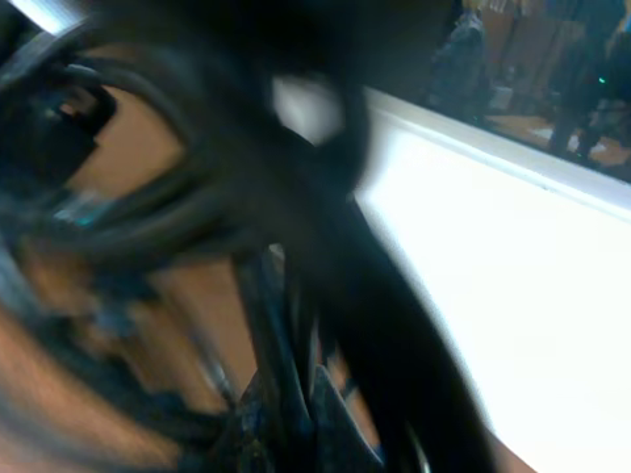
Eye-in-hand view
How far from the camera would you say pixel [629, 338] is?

49.2 cm

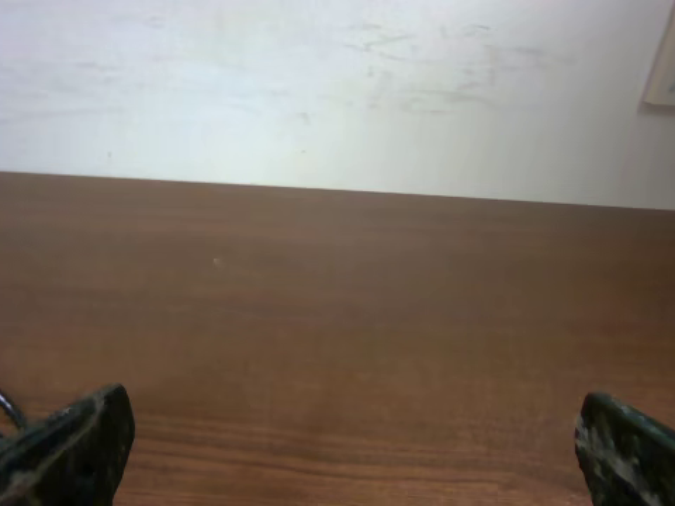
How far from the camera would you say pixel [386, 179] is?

61.3 cm

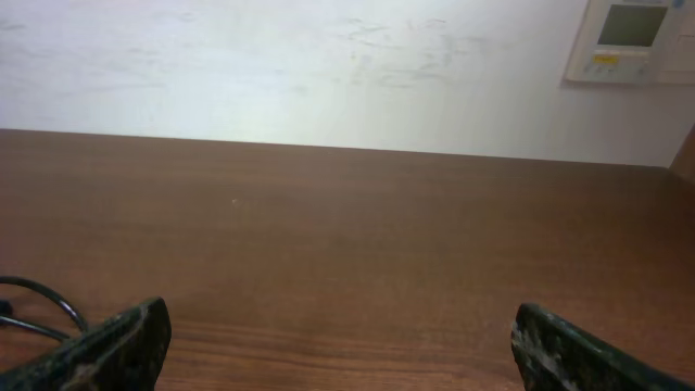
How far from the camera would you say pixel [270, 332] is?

28.7 cm

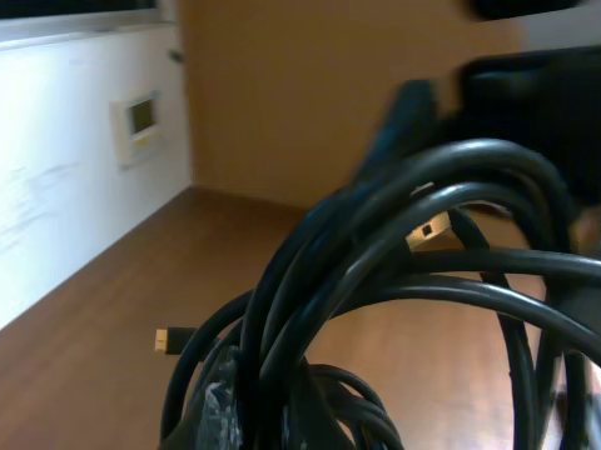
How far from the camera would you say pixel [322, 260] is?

8.3 cm

